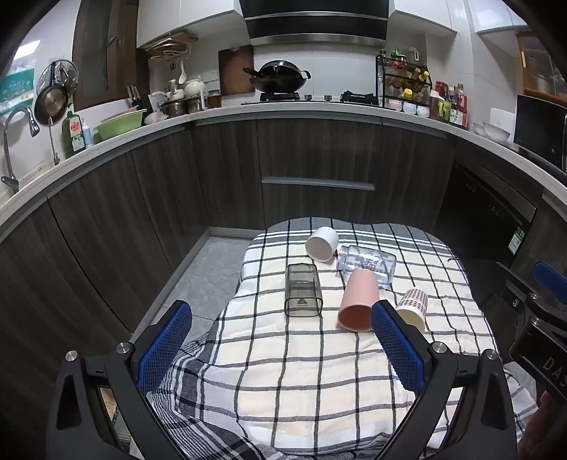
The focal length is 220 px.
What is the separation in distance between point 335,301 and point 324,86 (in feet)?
4.760

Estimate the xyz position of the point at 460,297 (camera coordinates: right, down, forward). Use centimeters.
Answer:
(42.7, 13.7, 37.8)

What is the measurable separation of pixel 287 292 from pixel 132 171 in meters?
0.759

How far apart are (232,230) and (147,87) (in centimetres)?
140.8

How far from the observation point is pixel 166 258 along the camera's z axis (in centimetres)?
99.6

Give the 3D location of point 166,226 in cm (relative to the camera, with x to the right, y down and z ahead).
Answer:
(-56.9, -6.8, 97.3)

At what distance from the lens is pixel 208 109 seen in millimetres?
930

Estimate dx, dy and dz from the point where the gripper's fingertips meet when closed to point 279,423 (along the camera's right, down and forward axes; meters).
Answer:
(-0.002, 0.227, 0.098)

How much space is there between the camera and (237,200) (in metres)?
1.249

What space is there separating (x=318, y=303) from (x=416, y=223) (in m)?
0.999

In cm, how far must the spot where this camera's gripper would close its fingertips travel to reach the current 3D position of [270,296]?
31.5

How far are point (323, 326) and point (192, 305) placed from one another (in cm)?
83.9

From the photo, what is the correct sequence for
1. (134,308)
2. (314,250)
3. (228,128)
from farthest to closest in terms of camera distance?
(228,128) → (134,308) → (314,250)

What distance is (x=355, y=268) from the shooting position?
1.460 ft

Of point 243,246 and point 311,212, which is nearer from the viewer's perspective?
point 311,212

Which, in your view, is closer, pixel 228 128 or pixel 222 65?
pixel 228 128

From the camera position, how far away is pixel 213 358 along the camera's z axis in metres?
0.316

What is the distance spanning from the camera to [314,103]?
836 millimetres

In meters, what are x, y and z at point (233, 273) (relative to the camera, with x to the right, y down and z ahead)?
(-0.272, 0.185, 1.190)

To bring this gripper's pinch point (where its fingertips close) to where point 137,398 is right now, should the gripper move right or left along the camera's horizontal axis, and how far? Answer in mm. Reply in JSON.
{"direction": "left", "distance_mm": 44}

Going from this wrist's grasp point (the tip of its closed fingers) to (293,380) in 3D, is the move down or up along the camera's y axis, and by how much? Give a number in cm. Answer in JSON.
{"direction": "down", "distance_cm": 18.5}

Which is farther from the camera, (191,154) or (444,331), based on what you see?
(191,154)

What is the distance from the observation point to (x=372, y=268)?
0.427 m

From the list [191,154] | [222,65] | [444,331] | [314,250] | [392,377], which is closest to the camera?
[392,377]

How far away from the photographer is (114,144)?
55.2 cm

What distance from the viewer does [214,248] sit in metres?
1.367

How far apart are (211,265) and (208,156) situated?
63.6cm
